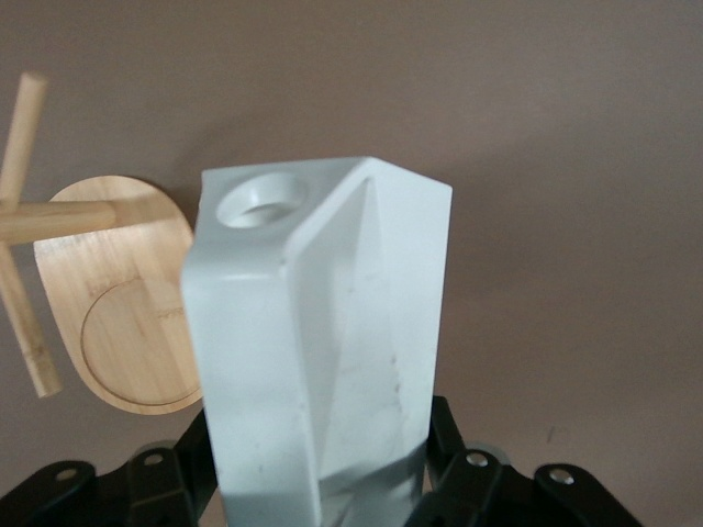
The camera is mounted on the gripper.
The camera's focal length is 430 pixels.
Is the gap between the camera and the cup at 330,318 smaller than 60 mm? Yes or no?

no

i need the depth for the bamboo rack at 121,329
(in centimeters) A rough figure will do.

38 cm

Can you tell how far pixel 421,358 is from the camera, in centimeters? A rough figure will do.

13 cm

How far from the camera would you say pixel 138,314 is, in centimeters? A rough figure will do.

38 cm

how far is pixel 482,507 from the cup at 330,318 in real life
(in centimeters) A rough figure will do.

5 cm

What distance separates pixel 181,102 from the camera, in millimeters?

361 mm

